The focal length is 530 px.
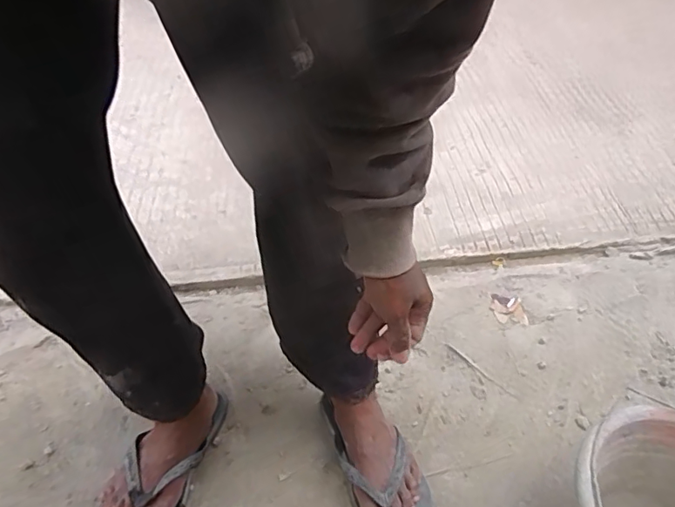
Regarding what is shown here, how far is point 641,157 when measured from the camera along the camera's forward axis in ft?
4.11

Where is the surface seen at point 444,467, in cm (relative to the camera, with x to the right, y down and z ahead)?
(15.1, 30.1, 70.8)

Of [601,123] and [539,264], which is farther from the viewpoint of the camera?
[601,123]

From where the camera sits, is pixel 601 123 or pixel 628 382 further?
pixel 601 123

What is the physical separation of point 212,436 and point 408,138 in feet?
1.83

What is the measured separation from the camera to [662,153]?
4.148 ft

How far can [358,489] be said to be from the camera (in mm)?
663

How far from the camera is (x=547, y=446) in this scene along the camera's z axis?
0.73m

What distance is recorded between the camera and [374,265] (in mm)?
447

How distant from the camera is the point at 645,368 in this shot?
824mm

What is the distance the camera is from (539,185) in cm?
118.5

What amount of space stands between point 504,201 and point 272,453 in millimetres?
728

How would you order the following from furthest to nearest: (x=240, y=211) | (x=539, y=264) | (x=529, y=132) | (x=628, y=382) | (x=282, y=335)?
(x=529, y=132) → (x=240, y=211) → (x=539, y=264) → (x=628, y=382) → (x=282, y=335)

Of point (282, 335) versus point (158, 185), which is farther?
point (158, 185)

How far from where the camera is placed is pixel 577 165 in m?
1.24

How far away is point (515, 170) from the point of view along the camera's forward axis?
1226 mm

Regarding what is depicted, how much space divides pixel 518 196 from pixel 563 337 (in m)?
0.38

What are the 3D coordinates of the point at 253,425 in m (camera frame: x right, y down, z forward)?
(-0.122, 0.255, 0.772)

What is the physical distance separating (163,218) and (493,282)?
675 mm

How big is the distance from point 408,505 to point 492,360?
11.75 inches

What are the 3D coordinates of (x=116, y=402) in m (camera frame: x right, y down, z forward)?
(-0.334, 0.229, 0.816)

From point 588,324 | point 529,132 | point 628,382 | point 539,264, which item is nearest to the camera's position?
point 628,382

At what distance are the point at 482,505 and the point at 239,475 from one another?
1.101 ft
